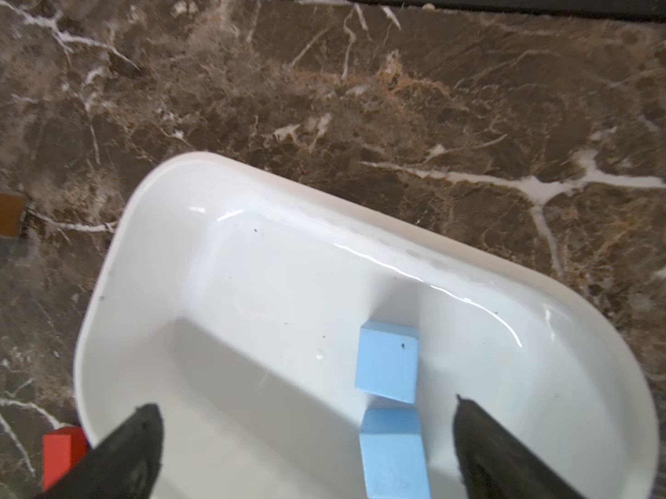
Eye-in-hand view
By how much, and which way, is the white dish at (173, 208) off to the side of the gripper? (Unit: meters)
0.083 meters to the left

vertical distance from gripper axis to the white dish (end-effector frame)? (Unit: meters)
0.021 meters up

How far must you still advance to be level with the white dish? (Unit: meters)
0.115 meters

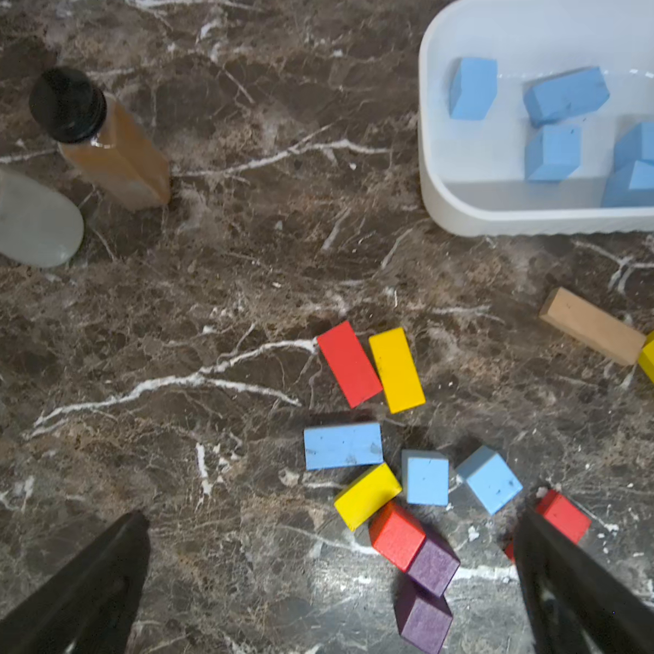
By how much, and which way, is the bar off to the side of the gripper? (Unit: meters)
0.010 meters to the right

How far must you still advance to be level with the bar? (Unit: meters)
0.152 meters

